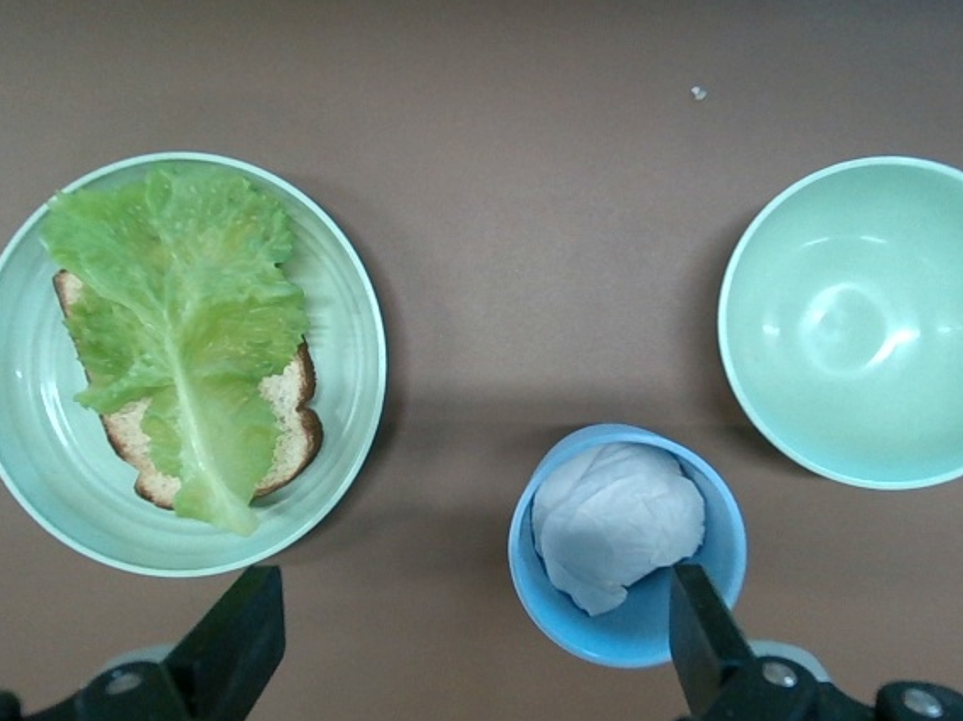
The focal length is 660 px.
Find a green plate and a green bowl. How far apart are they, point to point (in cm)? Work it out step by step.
Green plate: at (51, 455), depth ≈ 31.9 cm
Green bowl: at (890, 299), depth ≈ 30.0 cm
Gap across the image ≈ 40.6 cm
Depth gap = 31.9 - 30.0 = 1.9 cm
Straight-line distance = √(gap across the image² + depth gap²) = √(40.6² + 1.9²) = 40.6 cm
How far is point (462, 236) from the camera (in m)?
0.327
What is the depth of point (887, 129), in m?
0.317
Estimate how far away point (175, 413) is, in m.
0.292
